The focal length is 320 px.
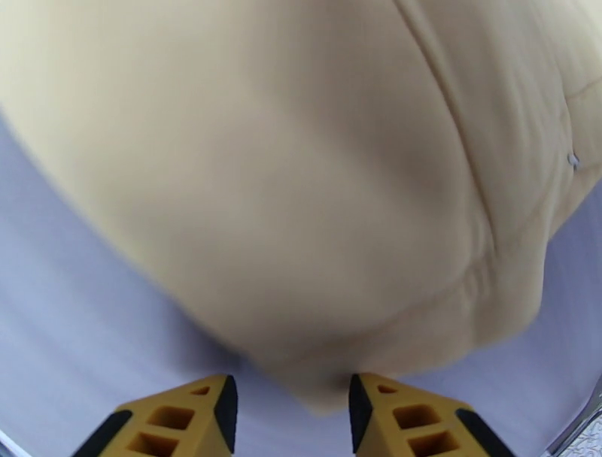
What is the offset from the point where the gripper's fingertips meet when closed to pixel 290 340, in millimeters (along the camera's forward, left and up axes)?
(8, 5, 14)

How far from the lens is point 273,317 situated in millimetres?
95

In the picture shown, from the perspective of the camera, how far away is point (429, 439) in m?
0.057

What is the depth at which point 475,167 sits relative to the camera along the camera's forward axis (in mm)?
91

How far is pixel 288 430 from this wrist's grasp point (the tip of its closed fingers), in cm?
4.1

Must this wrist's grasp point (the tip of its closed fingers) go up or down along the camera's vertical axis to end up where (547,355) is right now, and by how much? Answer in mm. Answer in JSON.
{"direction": "down", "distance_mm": 26}

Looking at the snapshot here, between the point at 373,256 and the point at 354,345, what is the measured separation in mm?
32

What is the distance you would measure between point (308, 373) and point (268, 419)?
1.17 inches

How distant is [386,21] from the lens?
0.246 feet

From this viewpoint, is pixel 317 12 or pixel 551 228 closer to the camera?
pixel 317 12

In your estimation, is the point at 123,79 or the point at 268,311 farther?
the point at 268,311

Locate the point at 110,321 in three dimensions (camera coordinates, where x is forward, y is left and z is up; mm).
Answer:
(89, 63, -30)

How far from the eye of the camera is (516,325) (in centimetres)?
11.4

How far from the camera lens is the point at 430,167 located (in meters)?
0.089

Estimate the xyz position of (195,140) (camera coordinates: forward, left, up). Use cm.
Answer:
(7.8, 2.8, 2.4)

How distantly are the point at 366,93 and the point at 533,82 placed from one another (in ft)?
0.251

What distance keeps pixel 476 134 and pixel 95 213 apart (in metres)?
0.122

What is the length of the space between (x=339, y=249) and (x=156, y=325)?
0.063 meters

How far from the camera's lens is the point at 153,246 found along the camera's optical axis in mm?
84

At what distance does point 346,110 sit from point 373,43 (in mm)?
23

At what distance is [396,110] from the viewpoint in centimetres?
8.3

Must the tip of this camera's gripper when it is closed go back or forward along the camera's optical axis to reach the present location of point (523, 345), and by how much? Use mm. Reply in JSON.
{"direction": "forward", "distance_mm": 33}

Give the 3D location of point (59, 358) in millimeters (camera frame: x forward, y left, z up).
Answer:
(90, 97, -51)

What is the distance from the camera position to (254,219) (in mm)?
86
